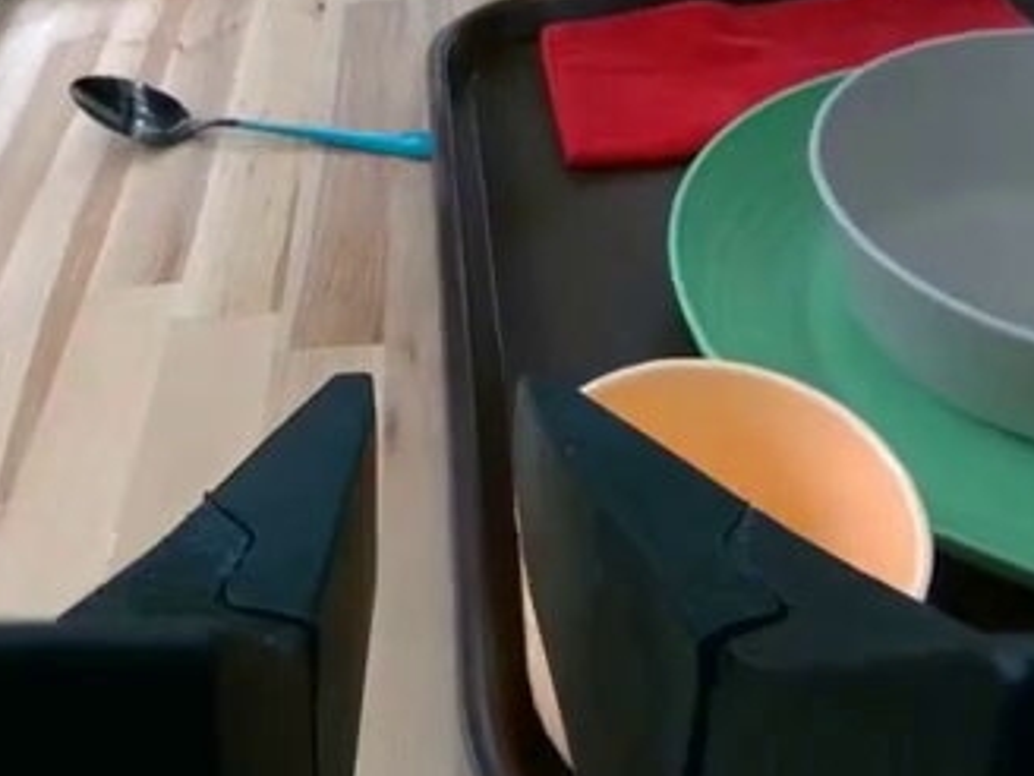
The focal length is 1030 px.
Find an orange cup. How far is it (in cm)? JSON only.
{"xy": [761, 433], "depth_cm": 25.6}
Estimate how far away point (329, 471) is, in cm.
8.1
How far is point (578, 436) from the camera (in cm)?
8.9
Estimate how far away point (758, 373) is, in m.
0.248
